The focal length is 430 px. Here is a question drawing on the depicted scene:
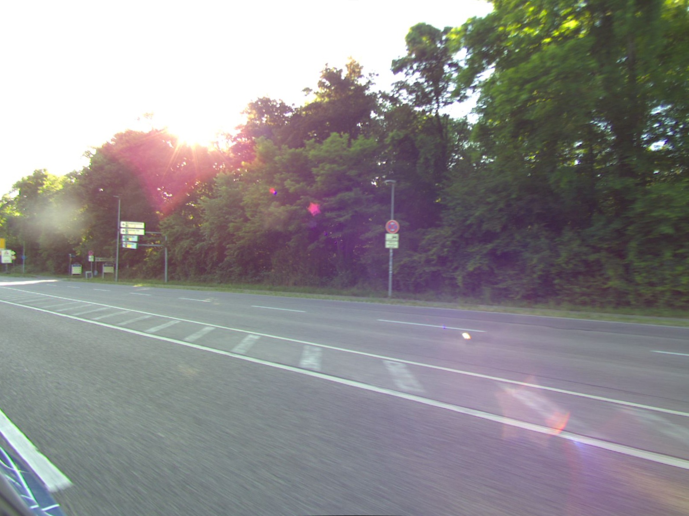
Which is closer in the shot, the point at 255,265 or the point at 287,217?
the point at 287,217

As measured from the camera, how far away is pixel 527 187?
57.9 feet

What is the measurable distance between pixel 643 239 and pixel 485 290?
5.90 meters

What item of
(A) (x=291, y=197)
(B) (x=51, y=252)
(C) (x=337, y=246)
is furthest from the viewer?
(B) (x=51, y=252)

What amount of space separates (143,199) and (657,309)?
42179 mm

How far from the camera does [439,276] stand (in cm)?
1983

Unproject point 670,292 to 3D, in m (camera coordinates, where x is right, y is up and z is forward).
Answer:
(10.17, -1.03, 13.11)

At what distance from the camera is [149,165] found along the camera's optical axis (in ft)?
141

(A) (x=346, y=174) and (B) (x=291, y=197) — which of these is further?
(B) (x=291, y=197)

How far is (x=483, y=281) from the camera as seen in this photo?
18.1 m

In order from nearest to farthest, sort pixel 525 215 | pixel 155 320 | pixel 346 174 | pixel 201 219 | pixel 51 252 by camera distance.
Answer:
pixel 155 320
pixel 525 215
pixel 346 174
pixel 201 219
pixel 51 252

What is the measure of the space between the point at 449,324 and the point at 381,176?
12649 millimetres

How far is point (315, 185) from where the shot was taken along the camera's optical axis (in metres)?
22.7

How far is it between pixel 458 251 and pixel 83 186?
4234cm

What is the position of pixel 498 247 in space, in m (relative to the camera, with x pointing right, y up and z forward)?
(6.24, 0.39, 17.20)

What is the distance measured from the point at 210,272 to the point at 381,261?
1723cm

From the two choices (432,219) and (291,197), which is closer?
(432,219)

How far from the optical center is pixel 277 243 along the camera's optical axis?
2934cm

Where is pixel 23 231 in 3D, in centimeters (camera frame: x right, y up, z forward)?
(-5219, 410, 7156)

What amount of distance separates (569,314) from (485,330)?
4.25 meters

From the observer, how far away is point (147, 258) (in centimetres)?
4511

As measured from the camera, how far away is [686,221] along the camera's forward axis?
43.6 feet

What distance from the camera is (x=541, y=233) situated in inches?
658
